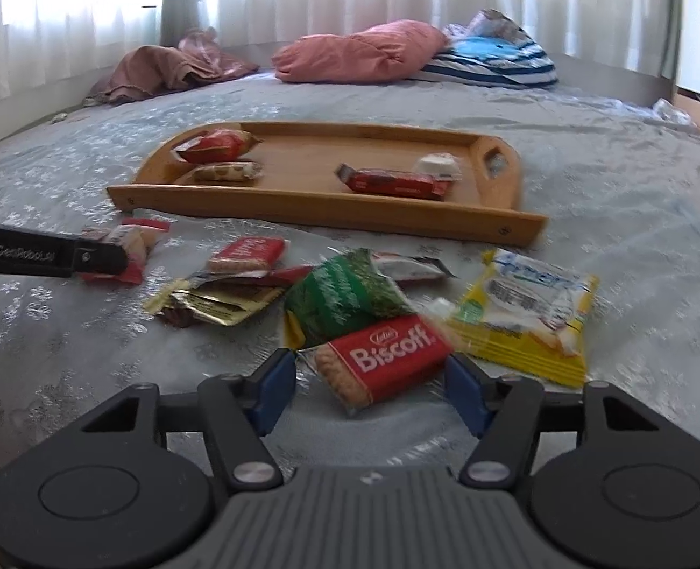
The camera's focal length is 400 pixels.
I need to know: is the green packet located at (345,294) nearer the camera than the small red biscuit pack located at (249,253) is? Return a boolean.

True

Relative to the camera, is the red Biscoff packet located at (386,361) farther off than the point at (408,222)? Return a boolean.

False

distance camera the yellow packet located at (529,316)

18.6 centimeters

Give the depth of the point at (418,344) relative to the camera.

16.7 centimeters

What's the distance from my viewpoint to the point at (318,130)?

50.0 centimeters

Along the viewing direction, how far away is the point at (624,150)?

54.3 centimeters

